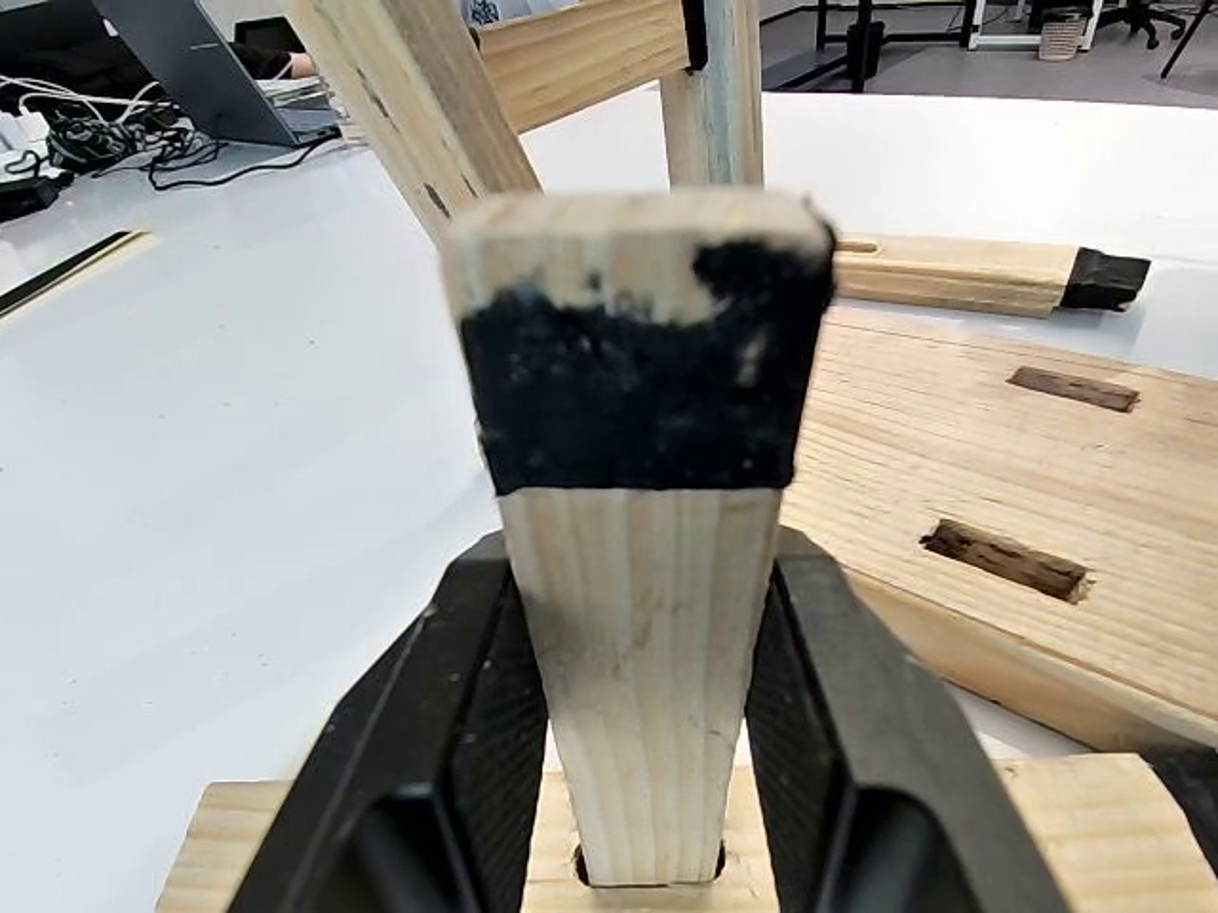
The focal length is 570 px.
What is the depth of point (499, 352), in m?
0.052
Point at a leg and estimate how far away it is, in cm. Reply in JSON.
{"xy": [400, 58], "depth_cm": 11.5}
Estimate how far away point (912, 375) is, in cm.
21.5
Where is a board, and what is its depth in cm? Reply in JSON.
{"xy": [1021, 524], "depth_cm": 16.1}
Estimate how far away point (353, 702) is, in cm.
5.9
